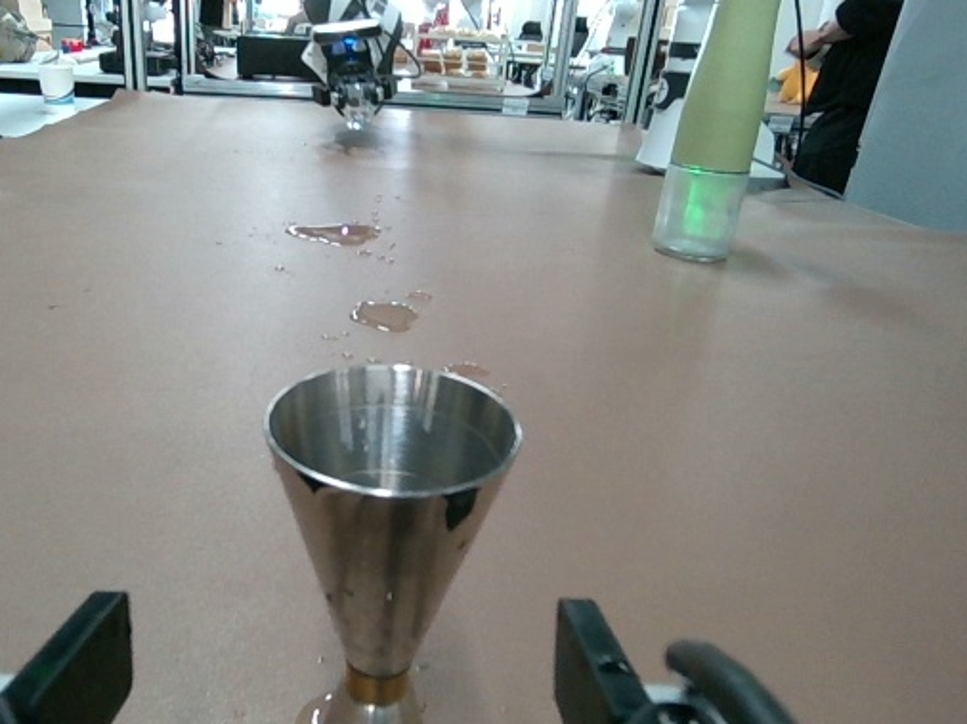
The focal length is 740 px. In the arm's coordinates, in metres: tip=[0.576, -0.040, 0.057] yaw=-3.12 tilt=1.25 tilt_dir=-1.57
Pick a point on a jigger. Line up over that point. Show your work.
Jigger: at (388, 558)
Spot straight below the gripper: (342, 677)
Offset right in the picture ≈ 0.009 m
Offset up in the picture ≈ -0.023 m (measured parallel to the ground, though from here the point appears above the landing spot)
Picture right, in the arm's axes = (cos(yaw), sin(yaw)) = (cos(-3.12), sin(-3.12)) = (-1.000, -0.022)
Picture up, in the arm's axes = (-sin(yaw), cos(yaw)) = (0.022, -1.000)
Move = offset right * picture right + offset up * picture up = 0.009 * (-1.000, -0.022) + (-0.023) * (0.022, -1.000) = (-0.010, 0.023) m
Target = tip + move = (0.576, -0.040) + (-0.010, 0.023) = (0.566, -0.017) m
Distance to move = sqrt((-0.010)^2 + 0.023^2) = 0.025 m
Already lined up (within 0.02 m)? 0.025 >= 0.02, so no
